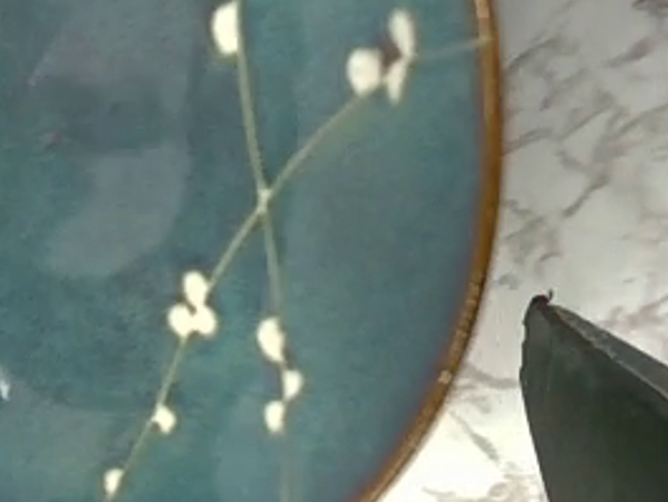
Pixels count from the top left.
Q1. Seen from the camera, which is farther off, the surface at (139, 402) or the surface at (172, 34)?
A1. The surface at (139, 402)

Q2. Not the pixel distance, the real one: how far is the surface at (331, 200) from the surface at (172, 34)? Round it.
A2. 5 centimetres

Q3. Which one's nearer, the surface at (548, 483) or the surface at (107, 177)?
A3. The surface at (548, 483)

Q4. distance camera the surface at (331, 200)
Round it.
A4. 19 centimetres

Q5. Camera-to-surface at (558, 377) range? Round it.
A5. 14 centimetres

